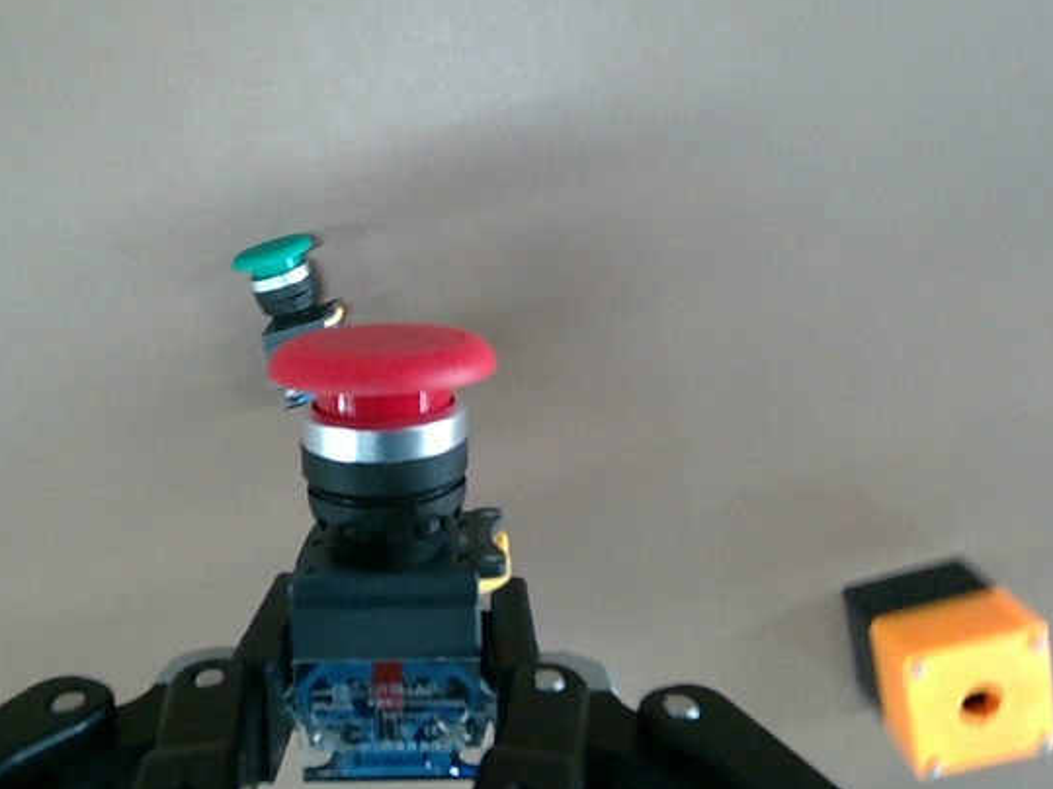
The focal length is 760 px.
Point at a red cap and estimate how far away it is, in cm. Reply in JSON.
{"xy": [381, 366], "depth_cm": 12.5}
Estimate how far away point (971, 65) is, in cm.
35.4
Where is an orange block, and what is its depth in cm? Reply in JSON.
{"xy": [960, 676], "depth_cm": 38.3}
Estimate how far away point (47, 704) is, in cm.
10.8
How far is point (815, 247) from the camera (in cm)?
37.9
